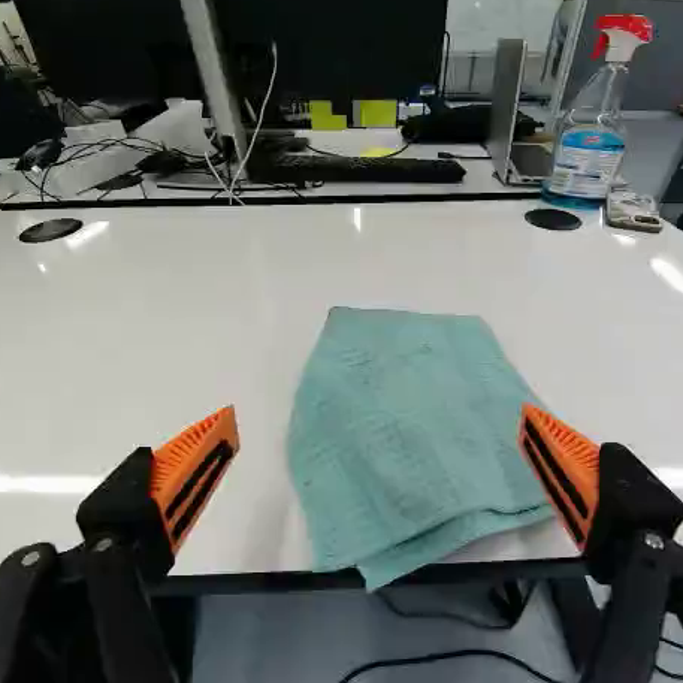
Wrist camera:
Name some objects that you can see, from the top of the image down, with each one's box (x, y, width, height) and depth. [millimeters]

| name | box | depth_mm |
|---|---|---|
| clear spray bottle | [544, 15, 109, 191] | 575 |
| silver laptop | [486, 39, 65, 148] | 735 |
| black keyboard | [247, 154, 218, 30] | 713 |
| teal cloth | [287, 308, 264, 282] | 233 |

